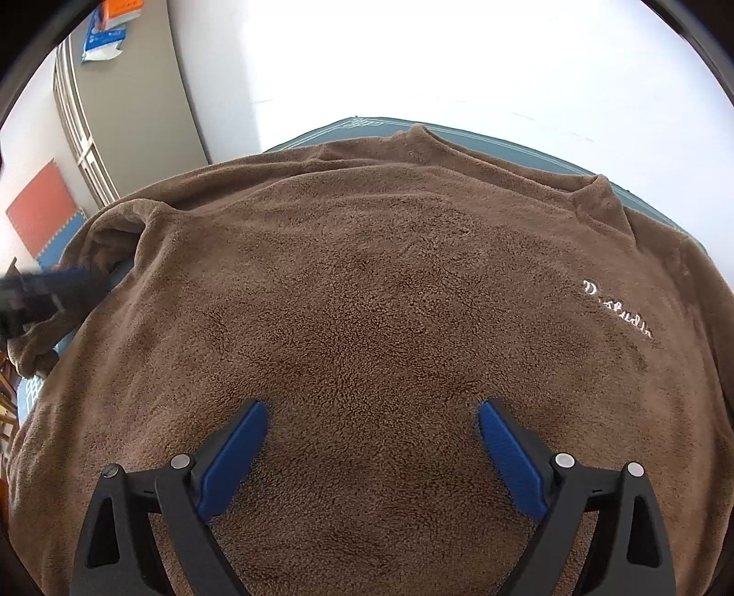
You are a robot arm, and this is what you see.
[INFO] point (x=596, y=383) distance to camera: 11.4 cm
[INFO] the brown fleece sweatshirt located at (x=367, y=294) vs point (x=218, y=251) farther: point (x=218, y=251)
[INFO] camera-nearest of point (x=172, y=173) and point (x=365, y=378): point (x=365, y=378)
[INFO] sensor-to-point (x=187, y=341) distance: 13.5 cm
